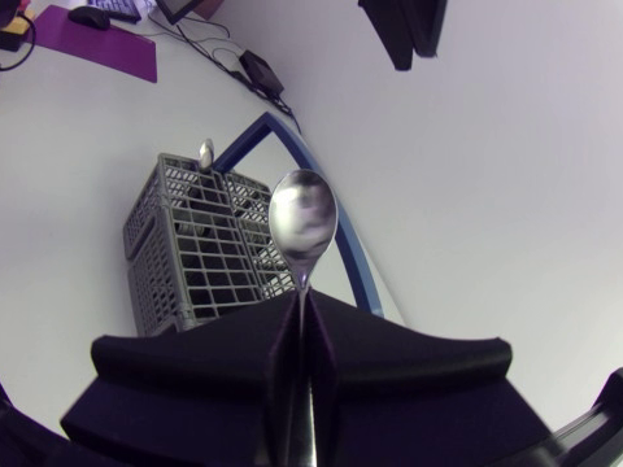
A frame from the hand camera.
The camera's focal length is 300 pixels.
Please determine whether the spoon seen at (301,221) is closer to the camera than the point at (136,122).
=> yes
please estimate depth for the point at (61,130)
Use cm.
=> 27.7 centimetres
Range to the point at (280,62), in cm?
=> 111.1 centimetres
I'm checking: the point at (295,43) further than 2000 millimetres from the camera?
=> no
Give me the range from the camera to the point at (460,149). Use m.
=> 0.674 metres
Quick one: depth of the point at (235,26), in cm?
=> 139.9 centimetres
